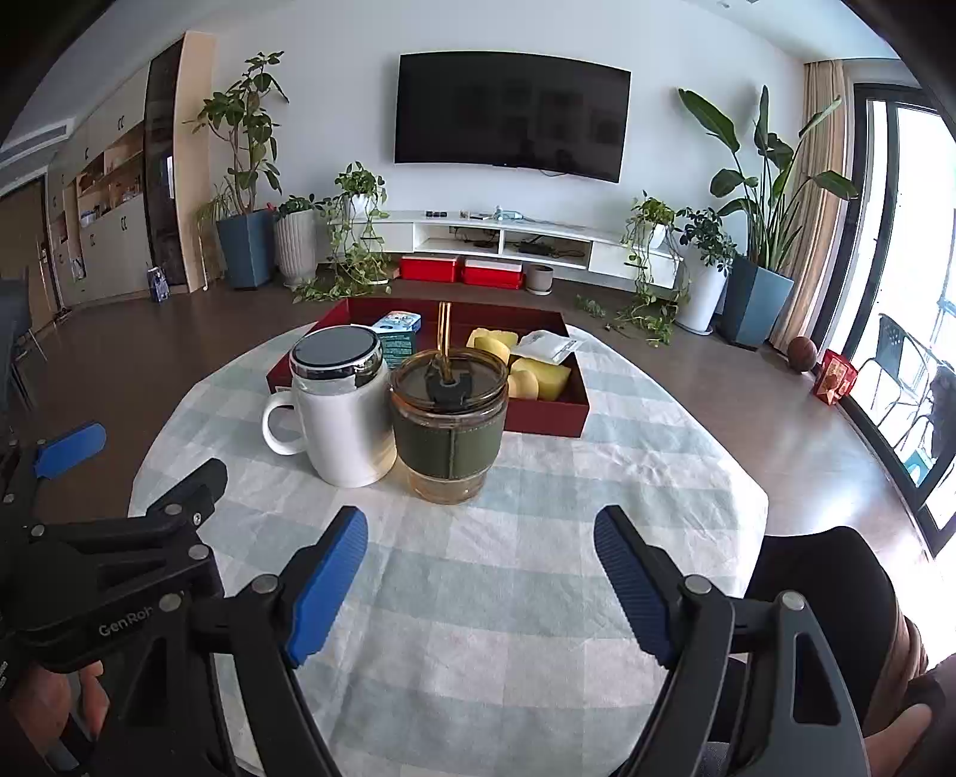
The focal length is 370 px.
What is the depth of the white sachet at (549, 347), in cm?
47.9
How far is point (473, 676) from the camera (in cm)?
18.7
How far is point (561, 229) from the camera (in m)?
1.766
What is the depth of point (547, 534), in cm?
28.1
